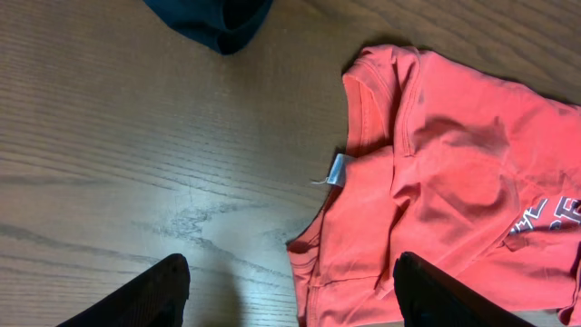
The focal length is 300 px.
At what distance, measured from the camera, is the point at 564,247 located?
1.211 feet

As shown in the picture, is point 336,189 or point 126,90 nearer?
point 126,90

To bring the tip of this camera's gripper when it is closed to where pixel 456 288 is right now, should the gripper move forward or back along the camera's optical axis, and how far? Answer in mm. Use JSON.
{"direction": "back", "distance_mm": 27}

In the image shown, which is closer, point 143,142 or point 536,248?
point 143,142

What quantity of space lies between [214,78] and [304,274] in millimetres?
212

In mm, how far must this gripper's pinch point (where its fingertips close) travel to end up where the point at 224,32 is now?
189

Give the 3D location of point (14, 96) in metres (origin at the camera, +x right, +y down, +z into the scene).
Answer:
(-0.222, -0.054, 0.233)

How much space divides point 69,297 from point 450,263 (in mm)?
382

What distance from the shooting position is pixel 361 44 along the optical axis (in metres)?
0.28

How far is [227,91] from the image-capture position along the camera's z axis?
26.2 cm

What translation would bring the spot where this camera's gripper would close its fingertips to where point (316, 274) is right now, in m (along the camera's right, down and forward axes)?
(0.026, 0.081, 0.211)

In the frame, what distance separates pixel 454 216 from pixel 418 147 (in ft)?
0.28

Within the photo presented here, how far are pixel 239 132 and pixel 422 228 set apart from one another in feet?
0.68

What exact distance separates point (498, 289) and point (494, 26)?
30.4cm

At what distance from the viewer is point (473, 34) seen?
0.29m

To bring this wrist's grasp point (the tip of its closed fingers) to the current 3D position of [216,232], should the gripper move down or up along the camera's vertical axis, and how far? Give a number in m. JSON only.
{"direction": "down", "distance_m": 0.033}

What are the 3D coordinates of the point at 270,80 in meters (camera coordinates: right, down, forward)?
(-0.020, -0.076, 0.268)

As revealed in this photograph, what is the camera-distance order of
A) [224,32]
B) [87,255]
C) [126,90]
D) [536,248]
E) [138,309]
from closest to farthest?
[138,309] → [224,32] → [126,90] → [87,255] → [536,248]

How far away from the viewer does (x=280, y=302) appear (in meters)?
0.32

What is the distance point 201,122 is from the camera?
0.26 m

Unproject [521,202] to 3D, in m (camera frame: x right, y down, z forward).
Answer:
(0.267, 0.044, 0.340)

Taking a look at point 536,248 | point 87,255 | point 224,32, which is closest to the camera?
point 224,32

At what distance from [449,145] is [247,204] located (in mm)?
206

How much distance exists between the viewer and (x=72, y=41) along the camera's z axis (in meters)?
0.23

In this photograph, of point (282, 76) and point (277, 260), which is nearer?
point (282, 76)

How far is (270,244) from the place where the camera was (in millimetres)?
300

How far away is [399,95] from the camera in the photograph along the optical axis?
28.2cm
